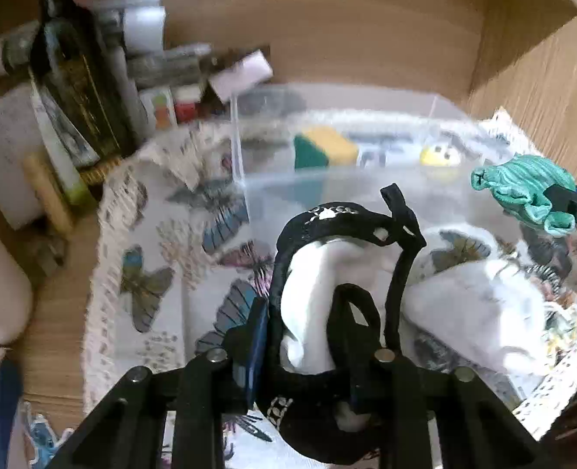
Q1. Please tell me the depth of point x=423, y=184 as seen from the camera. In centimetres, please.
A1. 16.7 centimetres.

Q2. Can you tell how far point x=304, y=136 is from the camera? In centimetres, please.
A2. 18.2 centimetres.

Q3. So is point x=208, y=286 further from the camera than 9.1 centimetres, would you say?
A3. Yep.

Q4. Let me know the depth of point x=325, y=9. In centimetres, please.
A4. 27.9 centimetres.

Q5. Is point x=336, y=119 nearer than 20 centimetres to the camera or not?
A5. Nope.

